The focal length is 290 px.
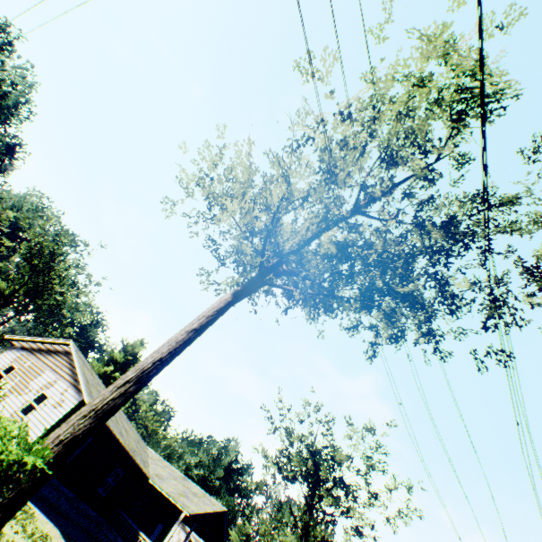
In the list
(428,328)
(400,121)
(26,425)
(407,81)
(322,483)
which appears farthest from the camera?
(322,483)

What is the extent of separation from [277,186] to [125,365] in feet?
217

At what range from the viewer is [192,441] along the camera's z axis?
70.2 m

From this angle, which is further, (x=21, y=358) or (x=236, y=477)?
(x=236, y=477)

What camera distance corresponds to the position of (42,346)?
21.9 metres

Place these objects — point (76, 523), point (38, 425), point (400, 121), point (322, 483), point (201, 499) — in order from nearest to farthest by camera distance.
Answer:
point (400, 121) < point (38, 425) < point (76, 523) < point (201, 499) < point (322, 483)

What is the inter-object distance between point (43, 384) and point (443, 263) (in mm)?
24920

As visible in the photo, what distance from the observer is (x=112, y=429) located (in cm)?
1826

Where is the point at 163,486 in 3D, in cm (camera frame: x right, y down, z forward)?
(-816, 1631, 2176)

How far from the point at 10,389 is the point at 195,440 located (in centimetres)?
6586

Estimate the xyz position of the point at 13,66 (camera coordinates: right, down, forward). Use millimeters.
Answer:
(-47806, -38017, 51912)

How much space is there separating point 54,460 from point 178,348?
344 centimetres

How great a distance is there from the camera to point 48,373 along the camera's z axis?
1955 cm

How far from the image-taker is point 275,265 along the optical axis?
36.4ft

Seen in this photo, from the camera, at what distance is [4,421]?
4.47 metres

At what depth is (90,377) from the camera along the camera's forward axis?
20068 mm

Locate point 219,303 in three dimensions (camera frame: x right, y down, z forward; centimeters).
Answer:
(-176, 109, 980)

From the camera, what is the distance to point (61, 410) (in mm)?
16926

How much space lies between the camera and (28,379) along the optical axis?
1931 centimetres

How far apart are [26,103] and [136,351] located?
213 feet

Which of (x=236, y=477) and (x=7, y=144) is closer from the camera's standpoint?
(x=7, y=144)

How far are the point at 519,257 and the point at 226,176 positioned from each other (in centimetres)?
1683

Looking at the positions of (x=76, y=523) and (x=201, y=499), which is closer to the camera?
(x=76, y=523)
